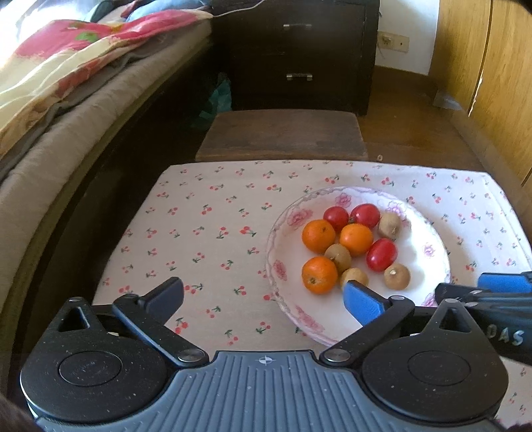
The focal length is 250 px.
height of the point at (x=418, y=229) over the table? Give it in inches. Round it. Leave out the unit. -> 1
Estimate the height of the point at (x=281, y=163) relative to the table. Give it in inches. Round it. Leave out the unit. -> 0
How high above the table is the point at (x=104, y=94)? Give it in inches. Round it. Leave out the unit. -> 6
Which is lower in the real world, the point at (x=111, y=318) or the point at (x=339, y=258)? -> point at (x=339, y=258)
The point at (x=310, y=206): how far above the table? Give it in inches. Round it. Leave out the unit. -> 1
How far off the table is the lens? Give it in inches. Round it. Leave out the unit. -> 9
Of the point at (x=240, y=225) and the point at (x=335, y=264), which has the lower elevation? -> point at (x=240, y=225)
